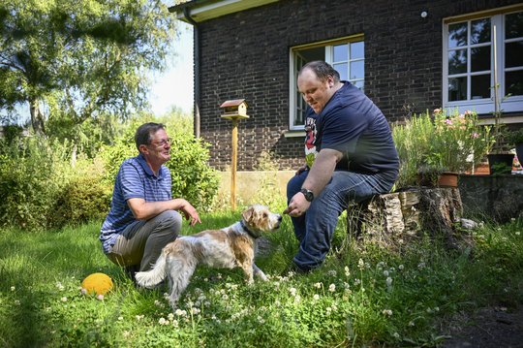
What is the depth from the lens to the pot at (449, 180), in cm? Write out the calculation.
Edge pixels: (438, 179), (458, 179)
Real size across the line of sight ≈ 13.6 cm
Apparent size = 458 − 438 = 20 px
Focal length ≈ 420 px
Depth = focal length × real size ÷ apparent size = 420 × 13.6 ÷ 20 = 285.6 cm
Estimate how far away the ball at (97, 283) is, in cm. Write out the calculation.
Edge pixels: (81, 284), (113, 284)
Real size across the line of sight ≈ 16.0 cm
Apparent size = 113 − 81 = 32 px
Depth = focal length × real size ÷ apparent size = 420 × 16.0 ÷ 32 = 210.0 cm
